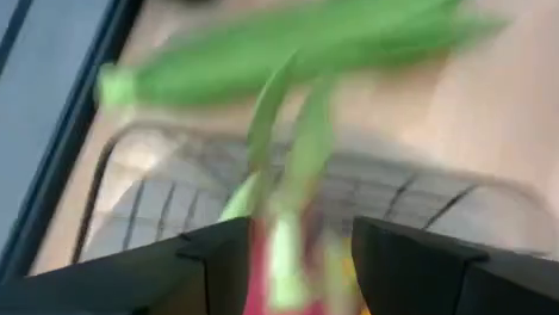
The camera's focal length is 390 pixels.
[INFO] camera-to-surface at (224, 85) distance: 30 cm
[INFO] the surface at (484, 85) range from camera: 32 cm
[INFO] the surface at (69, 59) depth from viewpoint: 42 cm
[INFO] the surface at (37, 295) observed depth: 4 cm
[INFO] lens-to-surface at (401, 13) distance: 29 cm
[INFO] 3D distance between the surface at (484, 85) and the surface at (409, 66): 6 cm
